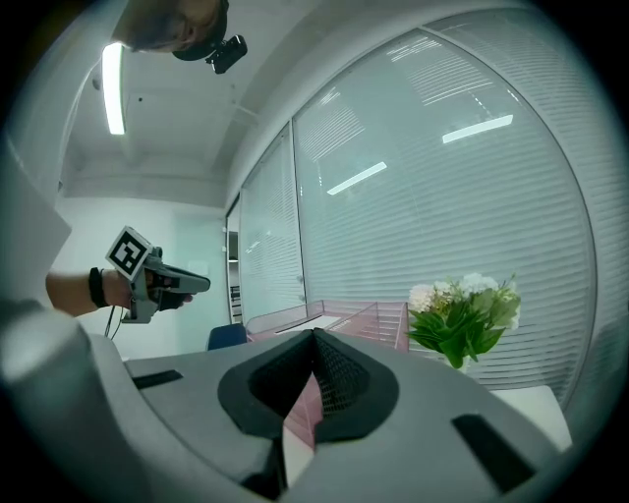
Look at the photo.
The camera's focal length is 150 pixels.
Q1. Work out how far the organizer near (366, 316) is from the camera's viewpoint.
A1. 1.2 feet

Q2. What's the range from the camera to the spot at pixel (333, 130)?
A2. 2.2 feet

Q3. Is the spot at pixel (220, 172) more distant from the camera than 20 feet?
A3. nope

